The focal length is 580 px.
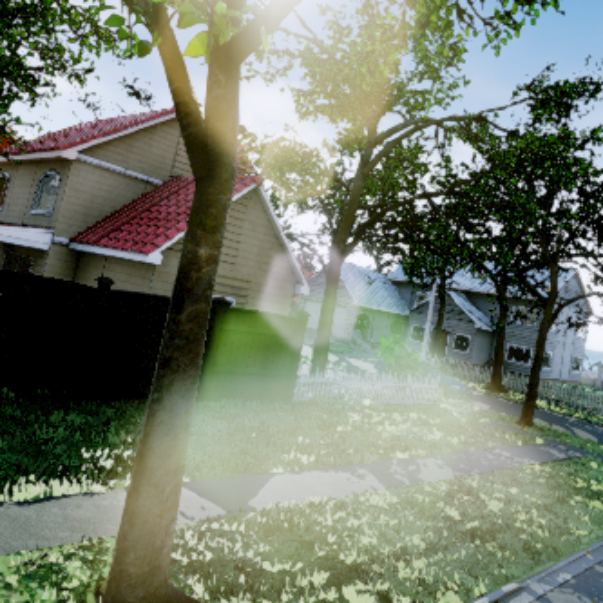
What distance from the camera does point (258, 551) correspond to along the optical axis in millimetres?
7418

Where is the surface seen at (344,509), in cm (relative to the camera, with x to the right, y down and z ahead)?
(67, 312, 949)

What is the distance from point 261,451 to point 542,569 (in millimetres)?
4996

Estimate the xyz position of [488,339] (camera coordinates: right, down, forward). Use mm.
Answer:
(14844, 2679, 47008)

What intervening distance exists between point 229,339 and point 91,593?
893 centimetres

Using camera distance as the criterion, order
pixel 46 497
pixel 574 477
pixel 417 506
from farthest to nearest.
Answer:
pixel 574 477, pixel 417 506, pixel 46 497

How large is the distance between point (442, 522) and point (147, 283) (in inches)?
434

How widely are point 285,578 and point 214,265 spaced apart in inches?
144

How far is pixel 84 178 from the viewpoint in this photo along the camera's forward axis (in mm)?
20313

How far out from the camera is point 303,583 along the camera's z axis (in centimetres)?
692

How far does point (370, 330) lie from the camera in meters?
49.4

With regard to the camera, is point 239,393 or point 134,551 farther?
point 239,393

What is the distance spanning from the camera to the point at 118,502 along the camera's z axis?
314 inches

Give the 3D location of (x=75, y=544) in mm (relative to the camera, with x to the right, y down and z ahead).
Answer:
(-2400, 2499, 6577)

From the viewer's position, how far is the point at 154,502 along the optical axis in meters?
5.55

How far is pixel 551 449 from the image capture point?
1837 cm

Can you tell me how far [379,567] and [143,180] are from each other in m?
17.8

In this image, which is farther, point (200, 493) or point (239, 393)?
point (239, 393)

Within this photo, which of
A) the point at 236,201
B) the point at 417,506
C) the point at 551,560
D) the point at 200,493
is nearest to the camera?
the point at 200,493

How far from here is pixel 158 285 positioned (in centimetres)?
1747

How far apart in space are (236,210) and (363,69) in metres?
11.0

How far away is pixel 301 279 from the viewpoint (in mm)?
21464

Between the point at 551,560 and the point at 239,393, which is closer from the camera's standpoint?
the point at 551,560
